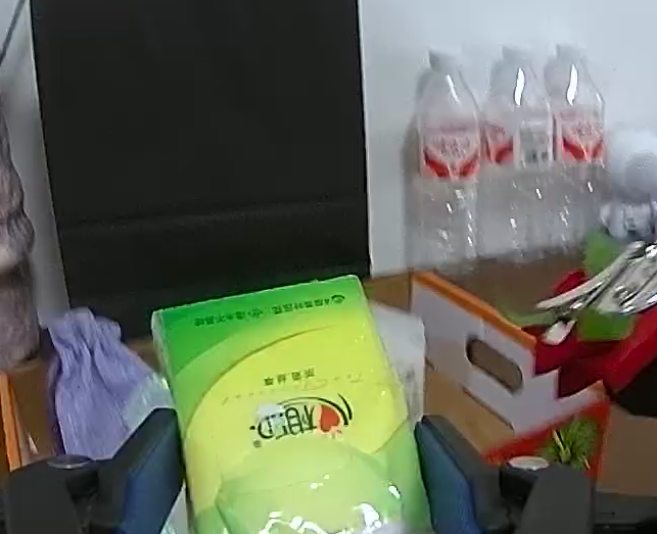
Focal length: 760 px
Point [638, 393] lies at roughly 17.8 centimeters from the camera.
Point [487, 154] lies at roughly 74.6 centimeters from the camera.
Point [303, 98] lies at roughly 58.2 centimeters from the camera.
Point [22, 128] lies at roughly 65.4 centimeters from the camera.
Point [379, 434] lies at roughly 14.7 centimeters from the camera.
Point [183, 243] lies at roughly 60.6 centimeters from the camera.
